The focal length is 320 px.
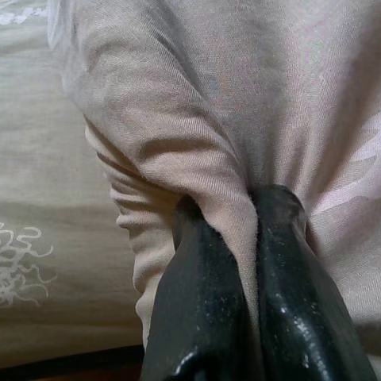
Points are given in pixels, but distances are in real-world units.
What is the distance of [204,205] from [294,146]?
0.04m

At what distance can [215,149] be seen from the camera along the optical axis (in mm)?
76

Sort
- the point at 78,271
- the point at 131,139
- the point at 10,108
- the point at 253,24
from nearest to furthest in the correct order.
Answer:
the point at 131,139 → the point at 253,24 → the point at 78,271 → the point at 10,108

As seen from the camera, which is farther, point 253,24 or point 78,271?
point 78,271

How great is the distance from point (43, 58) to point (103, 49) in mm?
206

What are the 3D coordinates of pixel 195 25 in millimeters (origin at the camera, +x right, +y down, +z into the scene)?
(2, -52, 101)

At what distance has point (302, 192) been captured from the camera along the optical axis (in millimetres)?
96

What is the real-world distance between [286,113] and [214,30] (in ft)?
0.12

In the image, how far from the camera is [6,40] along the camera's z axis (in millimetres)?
269

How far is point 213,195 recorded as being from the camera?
0.231ft

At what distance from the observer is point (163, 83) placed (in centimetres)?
8.0

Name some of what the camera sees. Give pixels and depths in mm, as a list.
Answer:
- pillowcase fabric [244, 206]: 69 mm

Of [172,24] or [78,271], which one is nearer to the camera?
[172,24]

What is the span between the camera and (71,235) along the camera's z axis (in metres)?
0.20

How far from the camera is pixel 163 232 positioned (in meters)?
0.12

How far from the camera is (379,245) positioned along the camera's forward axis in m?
0.09

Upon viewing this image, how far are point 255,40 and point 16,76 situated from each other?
223 millimetres

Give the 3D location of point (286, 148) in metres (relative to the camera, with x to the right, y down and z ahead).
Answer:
(0.030, -0.013, 0.099)
